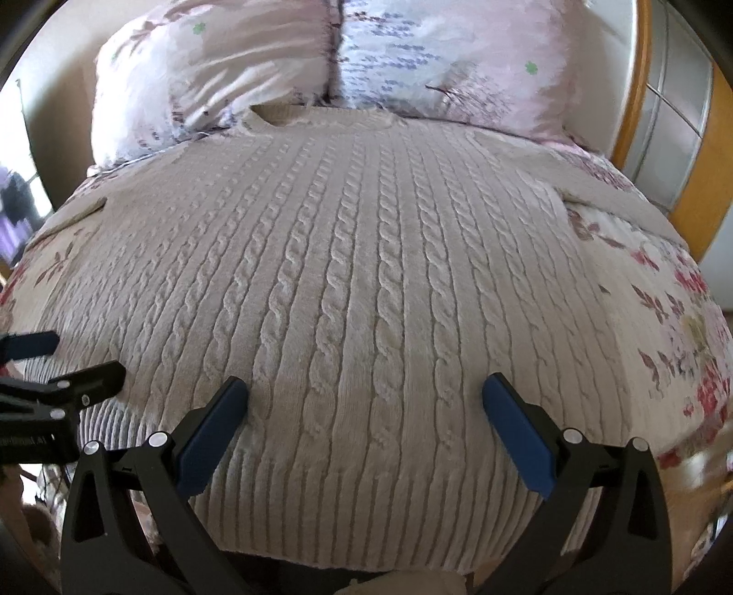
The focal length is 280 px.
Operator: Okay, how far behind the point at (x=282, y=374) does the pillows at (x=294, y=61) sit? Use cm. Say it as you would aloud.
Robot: Nineteen centimetres
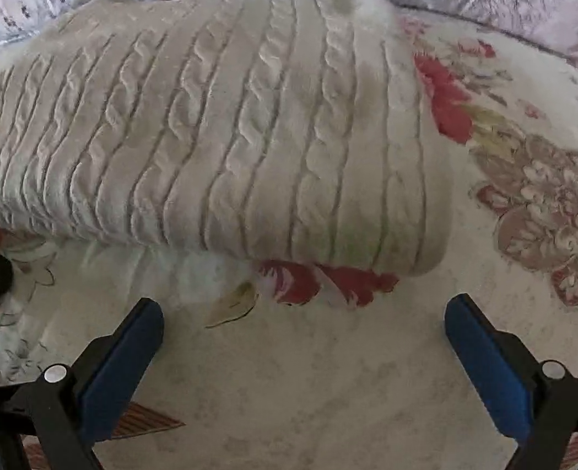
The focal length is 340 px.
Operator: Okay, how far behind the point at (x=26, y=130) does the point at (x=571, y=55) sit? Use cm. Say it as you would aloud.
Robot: Fourteen centimetres
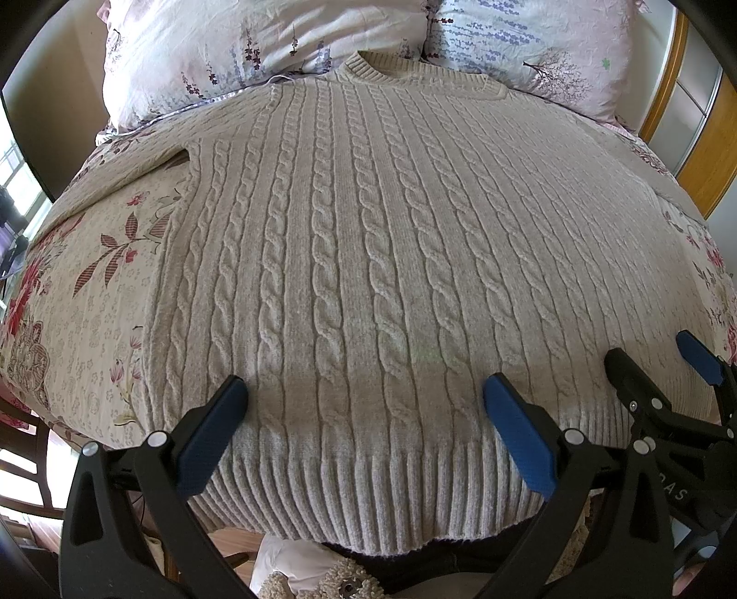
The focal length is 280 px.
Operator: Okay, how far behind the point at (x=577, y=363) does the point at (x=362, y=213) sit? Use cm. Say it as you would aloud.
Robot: Four centimetres
